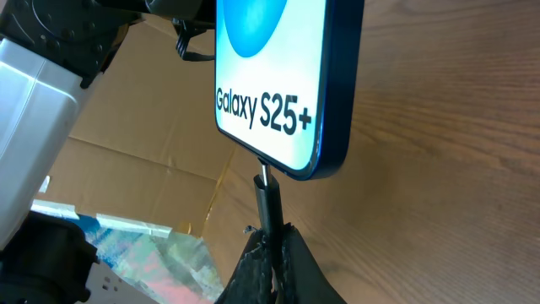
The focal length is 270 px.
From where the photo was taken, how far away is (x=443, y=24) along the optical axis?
1.280 ft

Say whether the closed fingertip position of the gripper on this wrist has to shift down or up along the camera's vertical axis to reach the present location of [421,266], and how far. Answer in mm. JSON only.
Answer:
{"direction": "down", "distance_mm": 97}

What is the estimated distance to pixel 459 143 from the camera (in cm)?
31.8

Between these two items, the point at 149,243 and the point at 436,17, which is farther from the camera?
the point at 149,243

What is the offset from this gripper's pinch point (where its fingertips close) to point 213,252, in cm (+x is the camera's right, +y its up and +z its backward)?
(-16.6, -27.4, -73.8)

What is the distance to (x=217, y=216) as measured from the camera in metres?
0.90

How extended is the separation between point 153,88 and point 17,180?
0.66 meters

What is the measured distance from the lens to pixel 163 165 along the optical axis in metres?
0.89

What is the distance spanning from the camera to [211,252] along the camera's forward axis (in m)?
0.85

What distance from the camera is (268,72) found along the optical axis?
7.8 centimetres

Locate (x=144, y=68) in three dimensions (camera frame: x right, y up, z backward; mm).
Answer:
(-357, 239, -793)

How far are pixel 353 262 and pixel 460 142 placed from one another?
21.0cm

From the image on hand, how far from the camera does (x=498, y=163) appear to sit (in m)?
0.28

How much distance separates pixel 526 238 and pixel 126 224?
0.95m

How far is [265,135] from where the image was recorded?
0.08 m

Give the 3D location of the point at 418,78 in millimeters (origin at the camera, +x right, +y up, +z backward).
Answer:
(221, 105, -396)

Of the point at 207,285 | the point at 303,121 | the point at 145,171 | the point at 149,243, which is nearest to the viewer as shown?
the point at 303,121

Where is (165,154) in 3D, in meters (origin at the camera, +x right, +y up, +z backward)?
(-0.327, -0.010, -0.879)

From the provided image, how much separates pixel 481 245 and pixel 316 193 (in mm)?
268

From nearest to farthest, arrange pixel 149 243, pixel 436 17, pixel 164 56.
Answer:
pixel 436 17
pixel 164 56
pixel 149 243

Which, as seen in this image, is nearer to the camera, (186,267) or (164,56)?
(164,56)

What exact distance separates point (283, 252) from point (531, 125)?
1.058 ft

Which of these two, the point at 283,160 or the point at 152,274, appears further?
the point at 152,274

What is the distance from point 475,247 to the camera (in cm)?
27.1

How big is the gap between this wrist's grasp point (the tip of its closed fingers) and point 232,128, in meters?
0.05

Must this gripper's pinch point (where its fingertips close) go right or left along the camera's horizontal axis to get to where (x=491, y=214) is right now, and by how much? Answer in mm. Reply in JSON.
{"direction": "right", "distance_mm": 222}

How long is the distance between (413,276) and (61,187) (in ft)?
2.94
